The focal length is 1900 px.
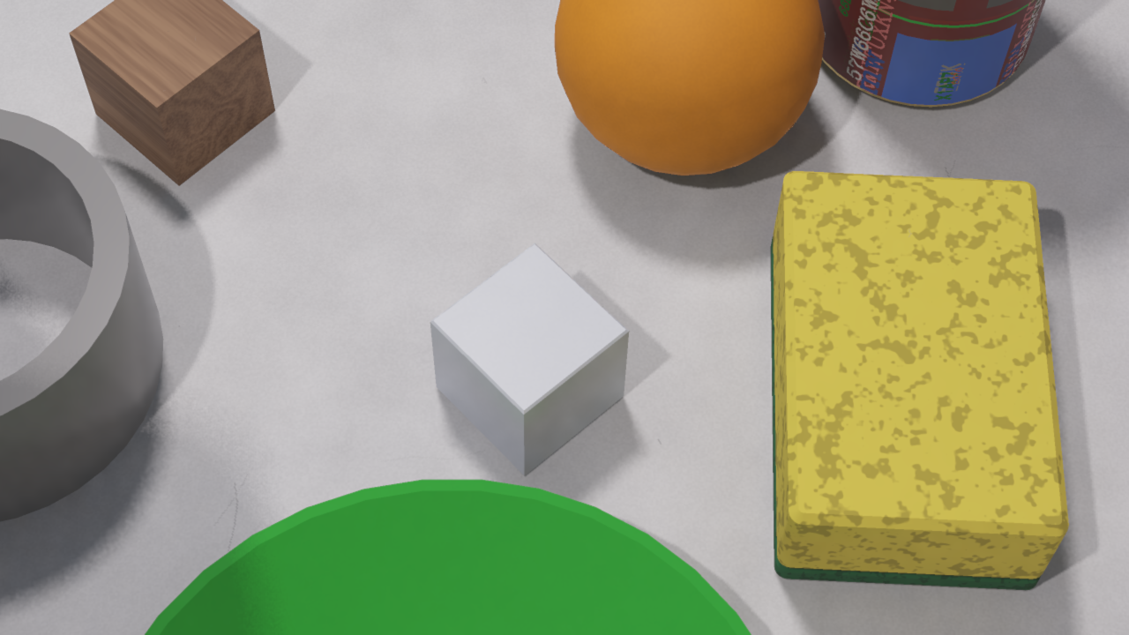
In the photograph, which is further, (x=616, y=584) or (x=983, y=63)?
(x=983, y=63)

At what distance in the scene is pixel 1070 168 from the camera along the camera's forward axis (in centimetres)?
52.6

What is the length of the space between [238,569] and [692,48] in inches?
6.59

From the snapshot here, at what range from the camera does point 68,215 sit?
486 mm

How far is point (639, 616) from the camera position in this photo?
17.34 inches

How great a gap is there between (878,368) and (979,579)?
57mm

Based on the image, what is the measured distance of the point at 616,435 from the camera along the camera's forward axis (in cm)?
48.2

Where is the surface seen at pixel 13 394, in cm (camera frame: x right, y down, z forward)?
(-12.5, 1.8, 43.1)

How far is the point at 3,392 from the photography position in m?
0.43

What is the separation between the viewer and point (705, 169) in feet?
1.64

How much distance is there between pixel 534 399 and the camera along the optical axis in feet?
1.47

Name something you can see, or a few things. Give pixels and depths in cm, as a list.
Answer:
- cube [529, 358]: 45.4 cm

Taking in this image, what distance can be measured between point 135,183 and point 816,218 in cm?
18.6

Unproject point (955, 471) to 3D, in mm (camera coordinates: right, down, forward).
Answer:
(90, 36, 439)

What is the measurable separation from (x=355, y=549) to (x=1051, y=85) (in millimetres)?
242

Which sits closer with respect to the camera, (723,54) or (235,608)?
(235,608)

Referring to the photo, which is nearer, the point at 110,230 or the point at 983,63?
the point at 110,230

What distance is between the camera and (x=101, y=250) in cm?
45.1
